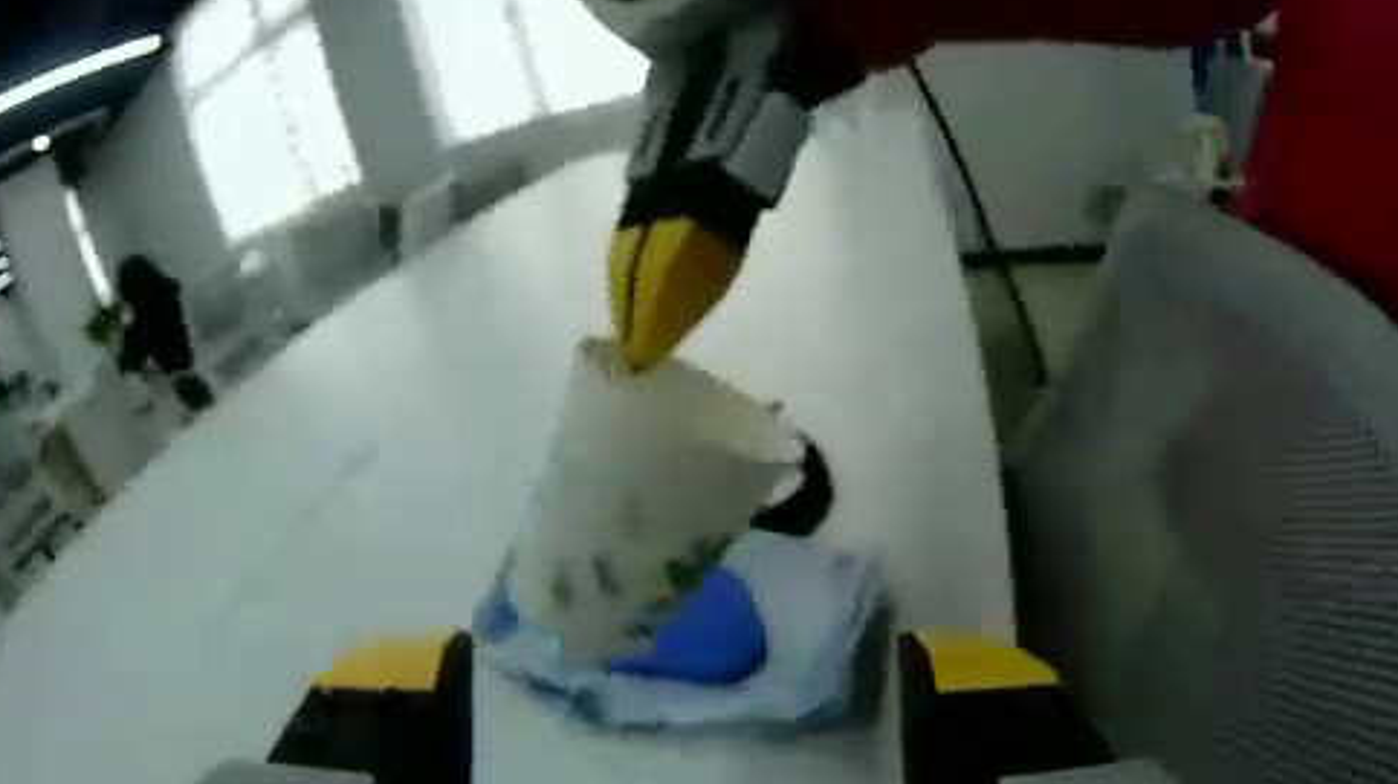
Query: How broad is the paper cup at <667, 458> in mm? Roughly is fine.
Result: 54 mm
Query: how long is the paper cup at <667, 458> actually, not in the image
Answer in mm. Roughly is fine.
Result: 95 mm
